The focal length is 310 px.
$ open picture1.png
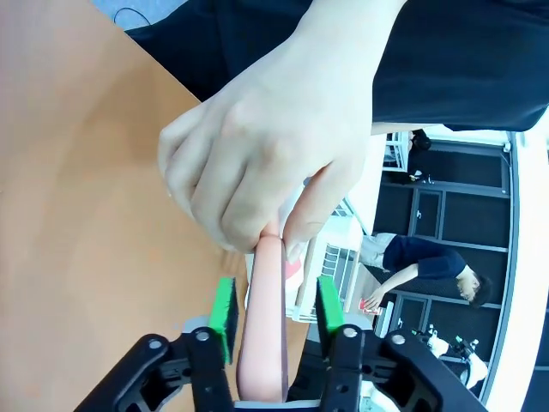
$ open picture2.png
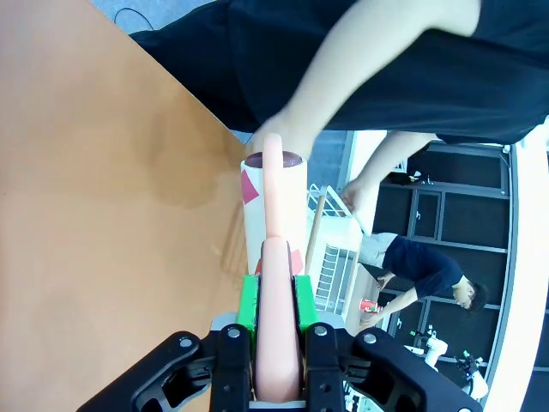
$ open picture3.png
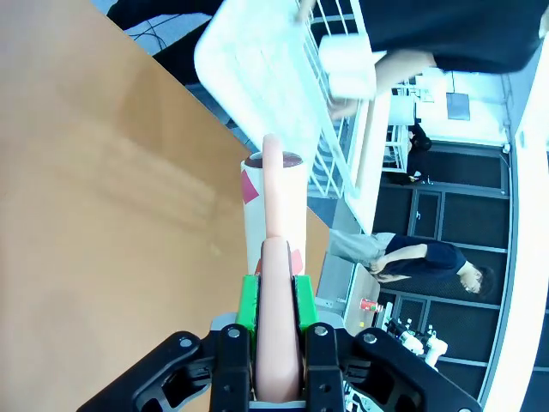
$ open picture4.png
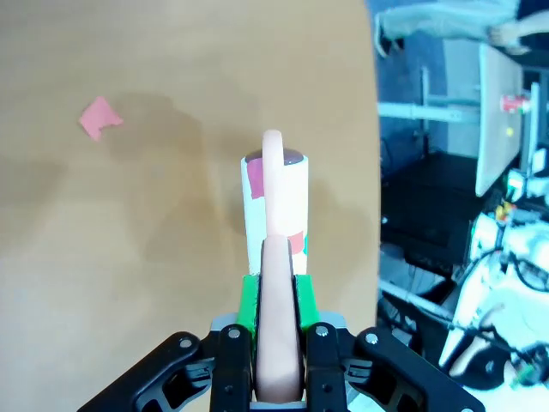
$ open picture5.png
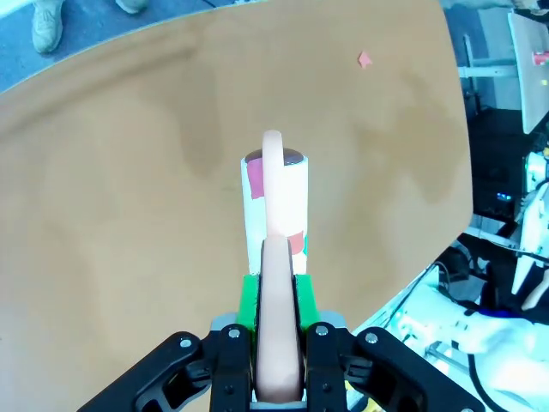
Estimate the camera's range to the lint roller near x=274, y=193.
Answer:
0.169 m.
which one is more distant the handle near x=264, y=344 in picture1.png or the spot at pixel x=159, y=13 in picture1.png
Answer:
The spot at pixel x=159, y=13 in picture1.png.
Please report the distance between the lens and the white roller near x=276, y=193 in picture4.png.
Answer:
0.171 m.
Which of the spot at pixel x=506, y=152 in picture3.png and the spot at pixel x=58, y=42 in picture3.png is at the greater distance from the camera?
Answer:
The spot at pixel x=506, y=152 in picture3.png.
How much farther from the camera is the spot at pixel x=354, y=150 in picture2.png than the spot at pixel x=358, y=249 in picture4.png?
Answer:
0.821 m.
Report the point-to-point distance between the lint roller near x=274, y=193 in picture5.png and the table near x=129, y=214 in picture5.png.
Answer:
0.235 m.
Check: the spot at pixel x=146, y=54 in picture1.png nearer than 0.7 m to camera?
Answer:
Yes.
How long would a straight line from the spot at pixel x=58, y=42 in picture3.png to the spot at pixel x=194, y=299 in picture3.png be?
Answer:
0.458 m.
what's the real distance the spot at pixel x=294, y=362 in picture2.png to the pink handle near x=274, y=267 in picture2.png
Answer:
0.054 m.
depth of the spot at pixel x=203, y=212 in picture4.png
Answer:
0.270 m.
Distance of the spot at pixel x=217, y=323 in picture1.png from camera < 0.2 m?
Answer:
Yes.
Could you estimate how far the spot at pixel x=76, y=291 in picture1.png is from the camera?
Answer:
0.329 m.
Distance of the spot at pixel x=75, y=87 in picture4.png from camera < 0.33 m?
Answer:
Yes.
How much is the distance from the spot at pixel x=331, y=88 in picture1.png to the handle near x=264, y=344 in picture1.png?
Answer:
0.151 m.
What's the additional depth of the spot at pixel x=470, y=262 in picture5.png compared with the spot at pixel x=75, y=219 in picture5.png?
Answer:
1.865 m.
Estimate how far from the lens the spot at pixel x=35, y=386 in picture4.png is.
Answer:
0.193 m.
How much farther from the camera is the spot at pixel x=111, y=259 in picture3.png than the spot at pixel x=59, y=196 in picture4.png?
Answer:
0.187 m.
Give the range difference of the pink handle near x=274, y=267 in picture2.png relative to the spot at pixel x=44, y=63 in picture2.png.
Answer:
-0.105 m.
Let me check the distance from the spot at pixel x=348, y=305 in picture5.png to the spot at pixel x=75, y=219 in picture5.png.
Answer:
0.470 m.
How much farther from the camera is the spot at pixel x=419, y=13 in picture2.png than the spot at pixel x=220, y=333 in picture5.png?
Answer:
0.206 m.
